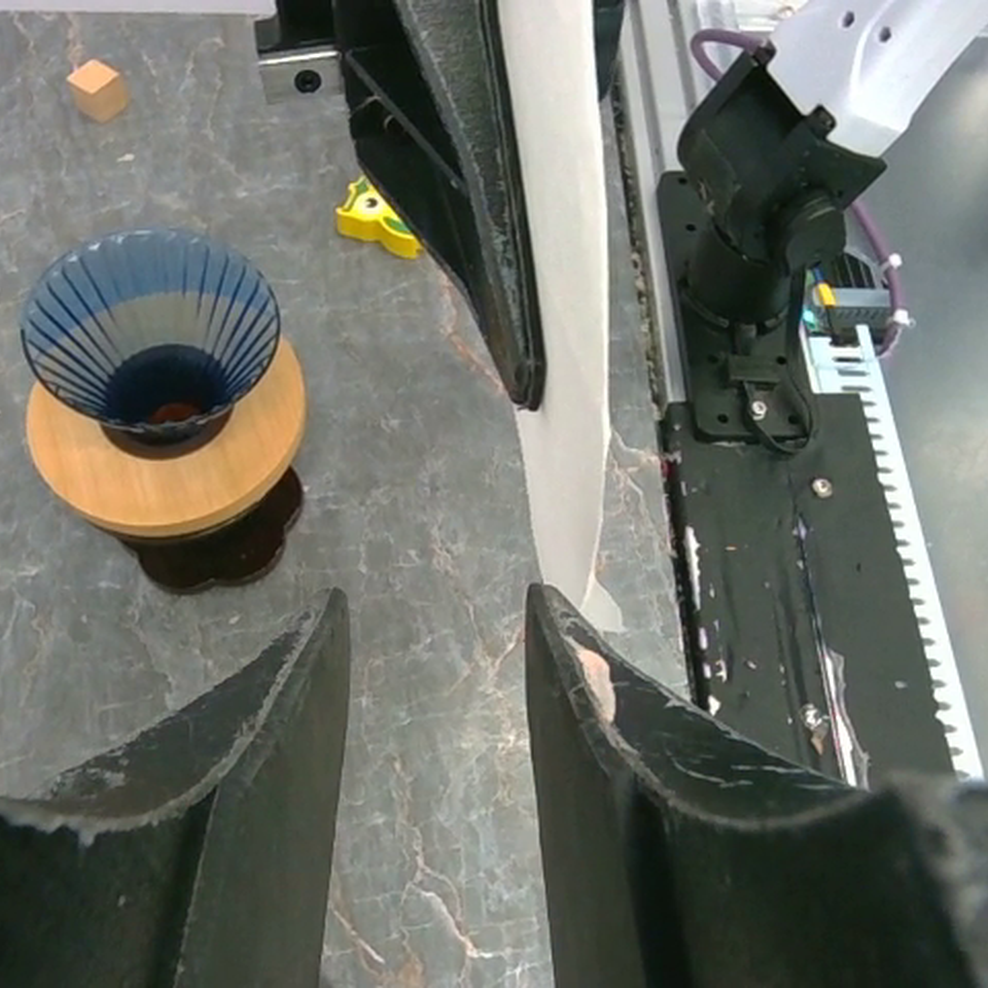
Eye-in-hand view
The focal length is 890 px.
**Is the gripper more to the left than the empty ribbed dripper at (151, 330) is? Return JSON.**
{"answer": false}

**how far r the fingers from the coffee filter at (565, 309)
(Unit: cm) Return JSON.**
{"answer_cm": 5.3}

